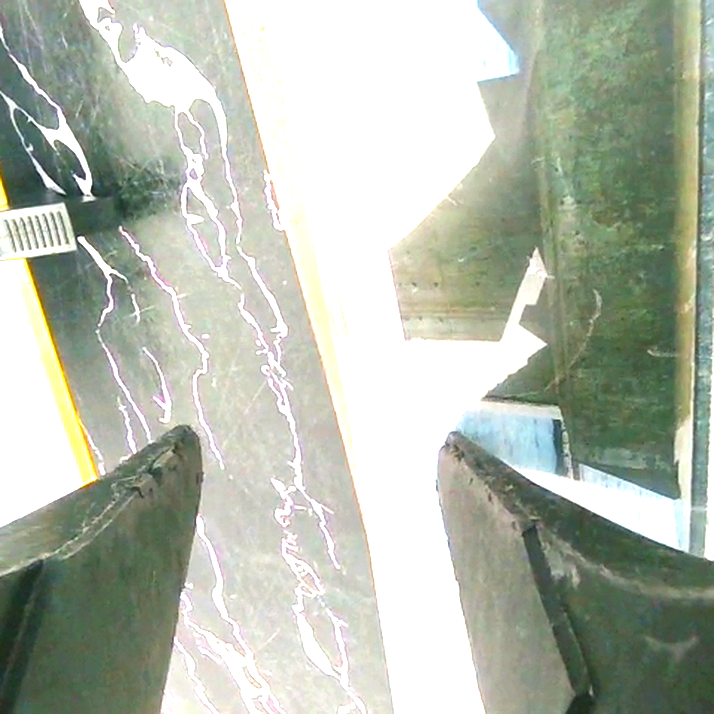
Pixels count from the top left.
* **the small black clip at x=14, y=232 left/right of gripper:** left
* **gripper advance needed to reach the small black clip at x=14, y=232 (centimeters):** 5
